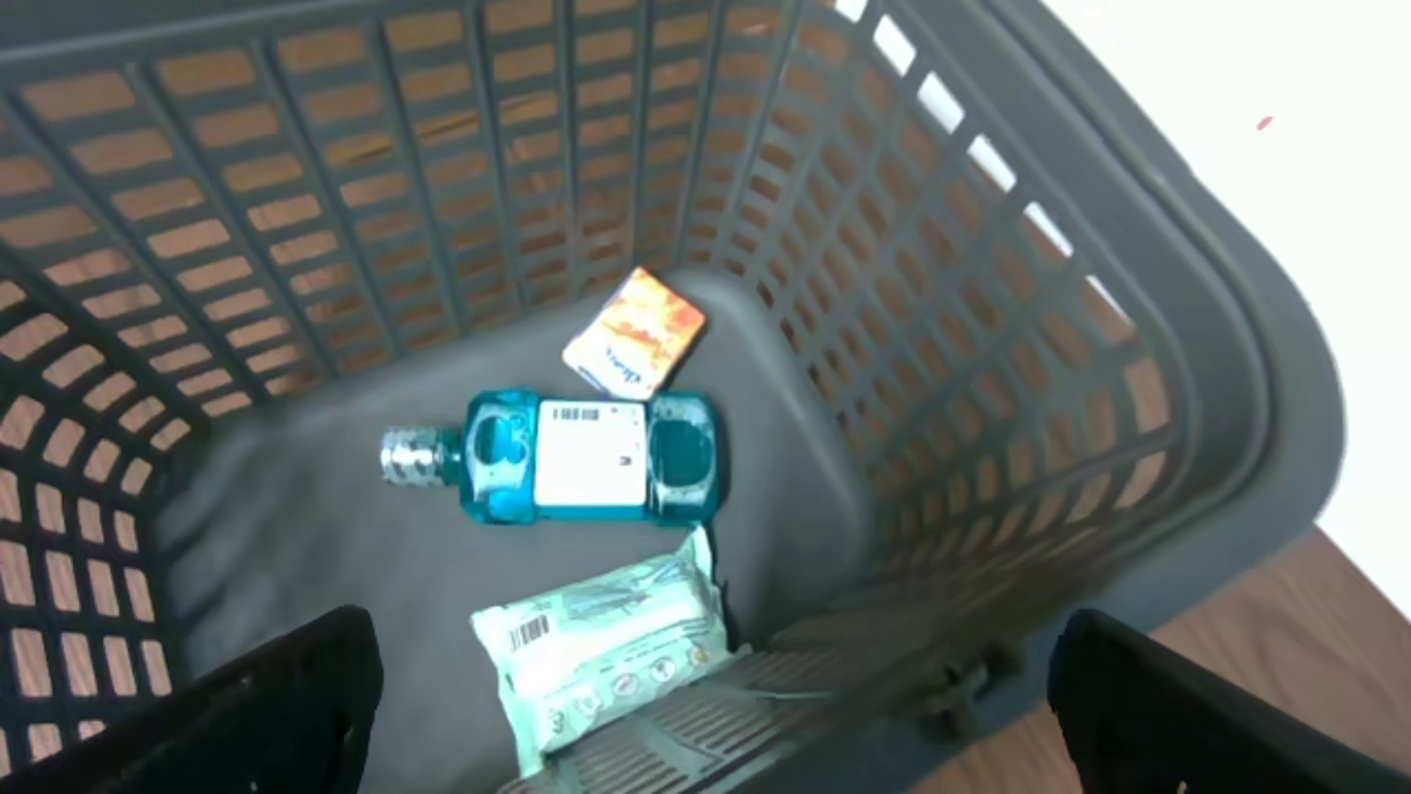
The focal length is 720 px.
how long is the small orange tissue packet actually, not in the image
76 millimetres
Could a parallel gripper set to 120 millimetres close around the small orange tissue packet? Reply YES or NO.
YES
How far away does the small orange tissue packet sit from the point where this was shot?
415 millimetres
